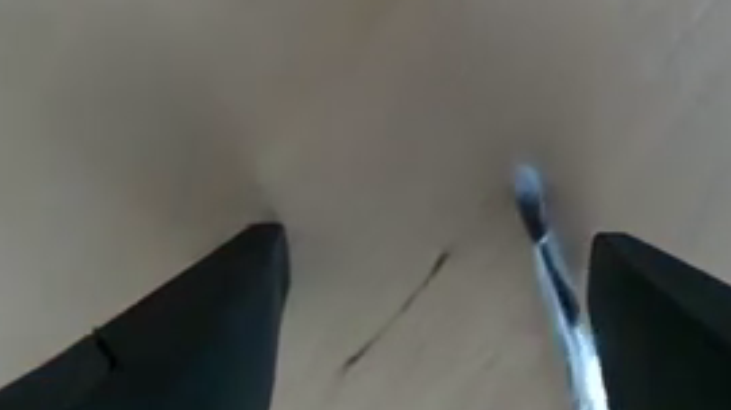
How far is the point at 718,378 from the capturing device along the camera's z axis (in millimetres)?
77

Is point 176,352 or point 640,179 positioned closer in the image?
point 176,352

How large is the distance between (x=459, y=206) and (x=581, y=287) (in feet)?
0.056

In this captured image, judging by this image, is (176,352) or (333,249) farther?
(333,249)

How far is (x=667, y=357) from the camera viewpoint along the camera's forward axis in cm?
8.7

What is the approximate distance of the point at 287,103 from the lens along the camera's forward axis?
0.088m

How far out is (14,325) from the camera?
9.6 centimetres

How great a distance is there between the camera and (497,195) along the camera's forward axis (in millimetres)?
94

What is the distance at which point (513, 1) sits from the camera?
0.085 m

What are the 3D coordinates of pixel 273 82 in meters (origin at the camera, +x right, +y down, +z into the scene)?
(-0.009, -0.012, 0.087)

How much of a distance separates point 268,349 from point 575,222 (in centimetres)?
3.6

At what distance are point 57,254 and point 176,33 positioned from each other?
28 mm

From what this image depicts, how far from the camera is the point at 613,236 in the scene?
9.8cm

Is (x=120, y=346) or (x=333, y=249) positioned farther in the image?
(x=333, y=249)

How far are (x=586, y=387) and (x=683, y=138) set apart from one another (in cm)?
3.1

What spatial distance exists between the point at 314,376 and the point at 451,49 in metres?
0.040

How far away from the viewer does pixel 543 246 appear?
0.316ft

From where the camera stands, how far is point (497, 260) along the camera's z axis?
3.80 inches

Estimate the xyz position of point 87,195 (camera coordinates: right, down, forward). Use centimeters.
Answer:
(-2.9, -0.1, 9.1)

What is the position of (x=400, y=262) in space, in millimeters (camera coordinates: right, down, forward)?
(4, 6, 96)

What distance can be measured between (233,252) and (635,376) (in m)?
0.044
